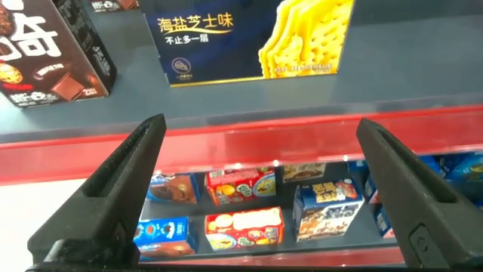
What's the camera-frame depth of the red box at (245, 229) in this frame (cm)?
The depth is 45.1 cm.
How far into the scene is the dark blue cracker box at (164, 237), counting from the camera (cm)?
Roughly 45.7 cm from the viewpoint.
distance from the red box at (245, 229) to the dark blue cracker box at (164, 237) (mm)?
Somewhere around 151 mm.
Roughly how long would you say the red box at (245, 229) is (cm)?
I make the red box at (245, 229) about 14.2 cm.
